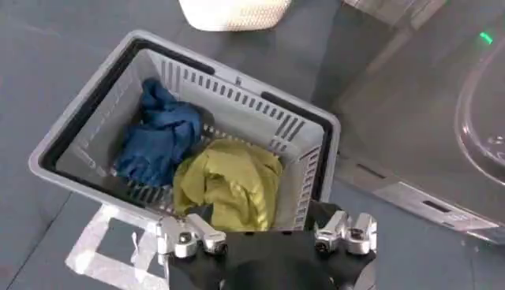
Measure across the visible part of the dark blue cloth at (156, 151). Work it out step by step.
Actual size ~ 20.0 cm
Edge pixels: (144, 184), (176, 99)
Apparent size = sqrt((176 - 144)**2 + (184 - 99)**2) = 91 px
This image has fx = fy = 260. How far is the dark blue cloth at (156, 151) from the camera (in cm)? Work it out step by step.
Depth = focal length * actual size / apparent size = 260 * 20.0 / 91 = 57.1 cm
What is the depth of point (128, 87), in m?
0.527
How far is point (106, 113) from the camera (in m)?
0.486
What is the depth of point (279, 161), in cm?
63.7
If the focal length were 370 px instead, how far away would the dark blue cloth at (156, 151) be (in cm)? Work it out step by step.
Depth = focal length * actual size / apparent size = 370 * 20.0 / 91 = 81.3 cm
